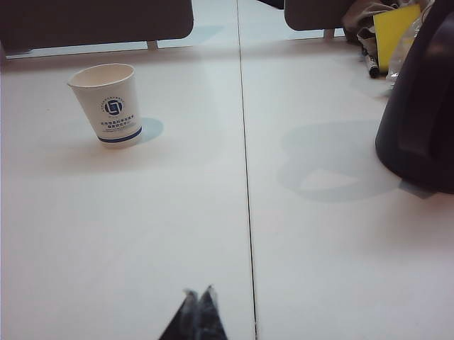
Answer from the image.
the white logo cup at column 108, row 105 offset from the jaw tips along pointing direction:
27.7 cm
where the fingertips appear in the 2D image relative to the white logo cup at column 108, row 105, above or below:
below
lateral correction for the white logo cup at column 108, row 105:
left
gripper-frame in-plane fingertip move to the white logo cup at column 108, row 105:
left: 13.2 cm, then down: 4.6 cm
